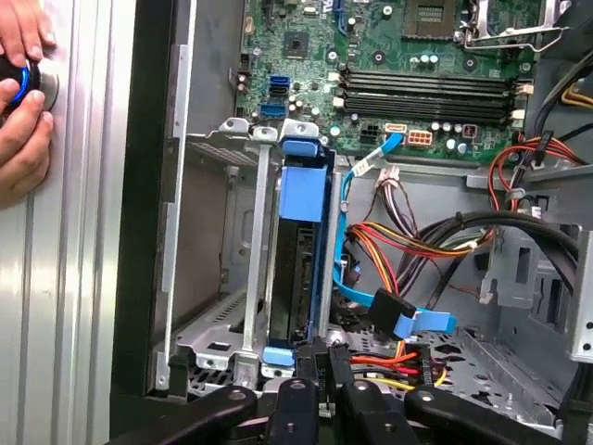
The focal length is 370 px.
The camera is separated from the disk located at (302, 250) by 19.0 cm.
In this image, the depth of the point at (336, 129) is roughly 31.3 cm.
The distance separating the motherboard located at (408, 56) and the point at (97, 166) is roughly 31.3 cm.
The photo places the motherboard located at (408, 56) at a depth of 31.1 cm.
The camera is separated from the point at (379, 74) by 31.1 cm.
Going straight from the point at (379, 74) to the disk located at (302, 250) covers 19.9 cm.
In camera coordinates, the point at (97, 166) has a depth of 36.7 cm.
